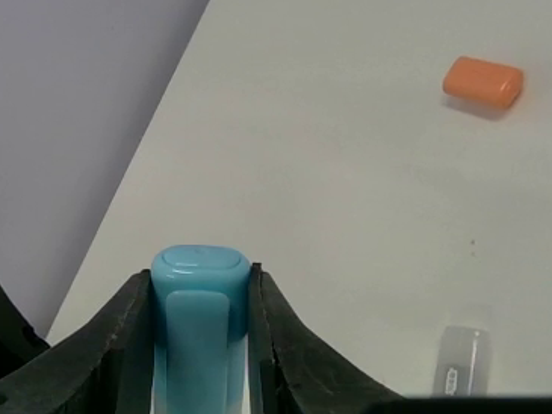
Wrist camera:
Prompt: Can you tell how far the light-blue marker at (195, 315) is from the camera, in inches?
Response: around 5.3 inches

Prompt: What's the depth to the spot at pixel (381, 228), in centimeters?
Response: around 35.4 centimeters

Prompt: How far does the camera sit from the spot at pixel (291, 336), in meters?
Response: around 0.102 meters

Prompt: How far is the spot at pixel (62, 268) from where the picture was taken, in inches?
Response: around 23.2 inches

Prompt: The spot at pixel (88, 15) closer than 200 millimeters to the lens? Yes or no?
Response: no

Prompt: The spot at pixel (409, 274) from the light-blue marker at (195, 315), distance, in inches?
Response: around 8.5 inches

